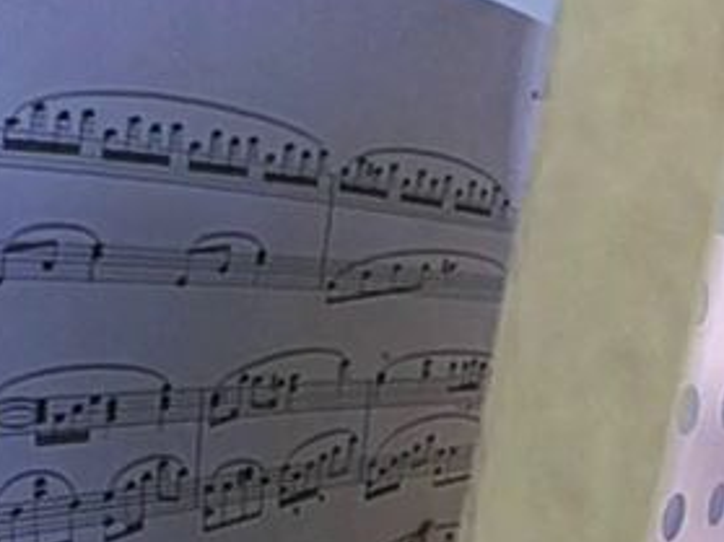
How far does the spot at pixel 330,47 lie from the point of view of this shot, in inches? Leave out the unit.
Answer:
7.1
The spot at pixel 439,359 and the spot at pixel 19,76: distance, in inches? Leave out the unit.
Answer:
4.8
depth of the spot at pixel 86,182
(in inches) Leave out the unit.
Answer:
5.7
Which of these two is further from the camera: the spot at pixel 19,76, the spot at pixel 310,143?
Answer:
spot at pixel 310,143
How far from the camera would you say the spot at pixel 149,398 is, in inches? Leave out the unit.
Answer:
6.3
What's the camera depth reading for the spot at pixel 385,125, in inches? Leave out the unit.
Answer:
7.6
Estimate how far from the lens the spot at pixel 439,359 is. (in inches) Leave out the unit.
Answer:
8.4
